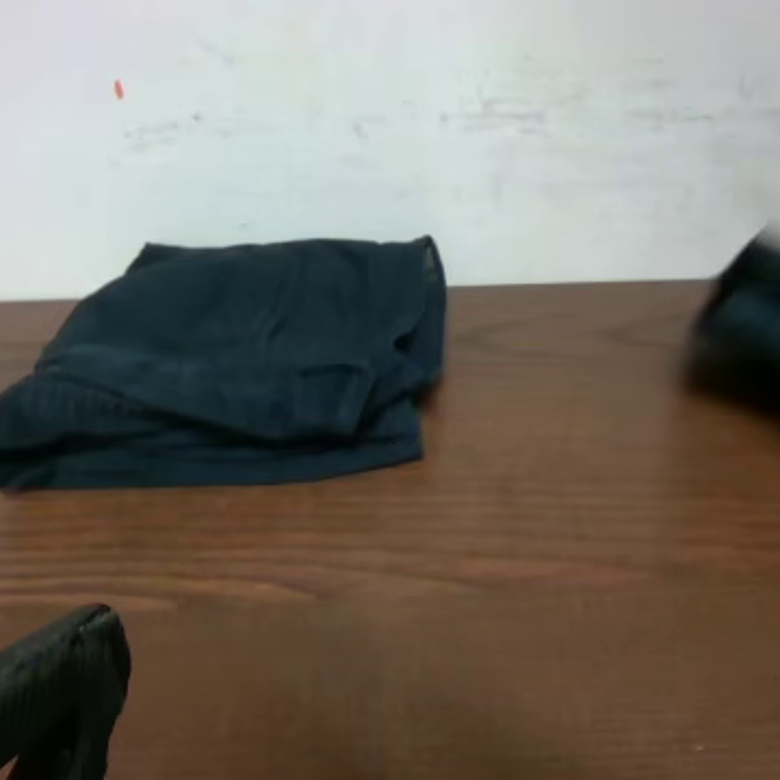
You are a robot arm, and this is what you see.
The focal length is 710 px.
How far is it, along the gripper's heading, from the fingertips to the navy garment at (x=235, y=371)?
A: 0.142 m
B: 0.275 m
B

The navy garment at (x=235, y=371): left or right of the hand?
A: left
B: right
A

